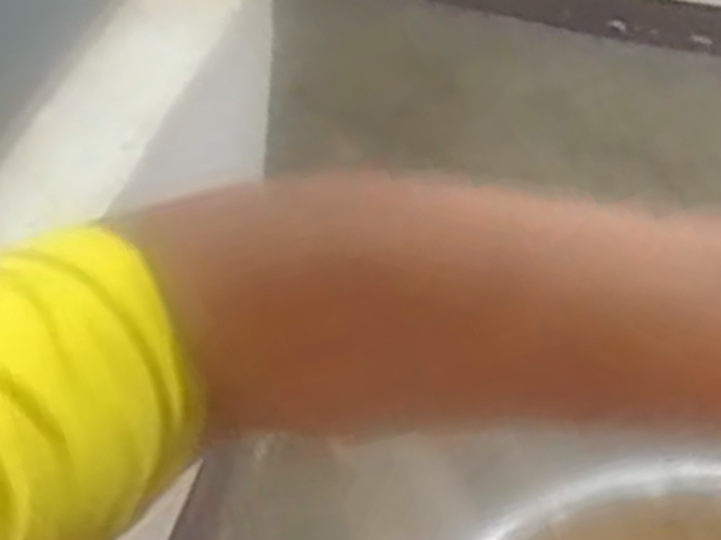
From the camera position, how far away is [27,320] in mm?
305

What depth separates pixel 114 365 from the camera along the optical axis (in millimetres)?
314

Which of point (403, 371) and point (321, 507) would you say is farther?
point (321, 507)

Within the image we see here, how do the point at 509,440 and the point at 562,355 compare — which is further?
the point at 509,440

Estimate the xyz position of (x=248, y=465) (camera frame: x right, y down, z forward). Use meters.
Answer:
(-0.169, 0.295, 1.761)

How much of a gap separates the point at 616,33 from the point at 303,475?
1.506 m

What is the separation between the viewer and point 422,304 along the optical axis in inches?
12.54

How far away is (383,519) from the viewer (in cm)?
169.5

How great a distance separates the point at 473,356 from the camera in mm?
326

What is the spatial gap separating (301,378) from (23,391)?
8.5 cm

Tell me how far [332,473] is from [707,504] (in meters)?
0.910

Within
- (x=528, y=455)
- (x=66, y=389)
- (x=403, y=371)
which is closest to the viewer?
(x=66, y=389)

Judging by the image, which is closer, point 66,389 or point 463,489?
point 66,389

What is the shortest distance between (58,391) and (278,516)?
1.452 metres

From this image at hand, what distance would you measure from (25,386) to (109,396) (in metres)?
0.023

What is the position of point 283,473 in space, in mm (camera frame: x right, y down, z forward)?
(-117, 308, 1766)

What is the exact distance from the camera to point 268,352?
0.340 meters

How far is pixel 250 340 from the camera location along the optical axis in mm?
340

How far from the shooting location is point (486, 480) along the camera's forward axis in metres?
1.702

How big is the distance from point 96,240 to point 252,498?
4.728 feet

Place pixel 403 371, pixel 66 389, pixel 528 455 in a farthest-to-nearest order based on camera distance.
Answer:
pixel 528 455
pixel 403 371
pixel 66 389

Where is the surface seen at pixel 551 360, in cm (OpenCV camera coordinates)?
(5.2, 2.4, 32.0)

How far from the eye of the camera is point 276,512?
171.8cm
